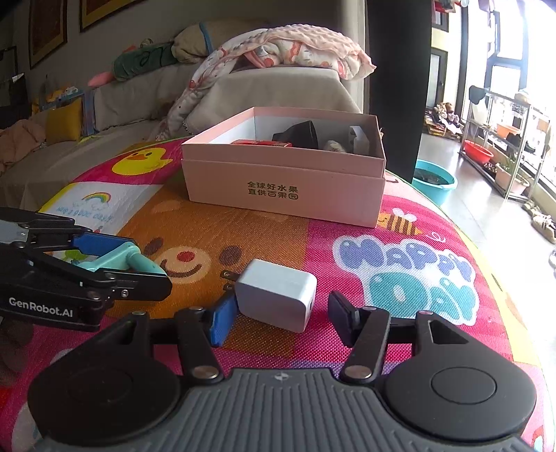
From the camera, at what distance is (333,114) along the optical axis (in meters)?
0.353

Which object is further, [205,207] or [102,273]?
[205,207]

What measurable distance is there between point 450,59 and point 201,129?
12.022ft

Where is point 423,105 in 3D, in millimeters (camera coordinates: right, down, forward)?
(576, -522, 840)

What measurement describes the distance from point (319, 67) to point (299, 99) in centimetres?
13.1

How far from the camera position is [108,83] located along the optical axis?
1019mm

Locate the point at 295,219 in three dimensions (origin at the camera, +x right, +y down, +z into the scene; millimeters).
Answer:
(13, -14, 244)

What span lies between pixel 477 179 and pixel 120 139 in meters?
2.359

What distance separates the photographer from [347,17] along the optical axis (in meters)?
0.550

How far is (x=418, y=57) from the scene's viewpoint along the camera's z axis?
71.5 cm

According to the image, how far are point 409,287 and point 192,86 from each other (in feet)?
1.992

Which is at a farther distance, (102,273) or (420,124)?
(420,124)

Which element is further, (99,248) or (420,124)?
(420,124)

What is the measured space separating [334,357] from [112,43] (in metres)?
1.883

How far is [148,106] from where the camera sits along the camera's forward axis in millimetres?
1066

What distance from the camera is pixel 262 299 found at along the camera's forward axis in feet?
0.414

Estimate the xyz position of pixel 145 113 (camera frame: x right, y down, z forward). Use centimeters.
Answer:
(-69.4, -62.0, 108.4)

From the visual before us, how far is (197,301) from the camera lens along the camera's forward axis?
17.0 cm

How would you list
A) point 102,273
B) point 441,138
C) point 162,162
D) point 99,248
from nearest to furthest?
point 102,273, point 99,248, point 162,162, point 441,138

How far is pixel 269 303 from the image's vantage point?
126 mm

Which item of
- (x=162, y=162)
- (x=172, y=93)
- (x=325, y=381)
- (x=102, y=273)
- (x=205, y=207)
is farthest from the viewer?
(x=172, y=93)

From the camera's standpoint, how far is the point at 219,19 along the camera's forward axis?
34.06 inches

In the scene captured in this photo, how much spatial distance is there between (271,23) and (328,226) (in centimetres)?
115.3
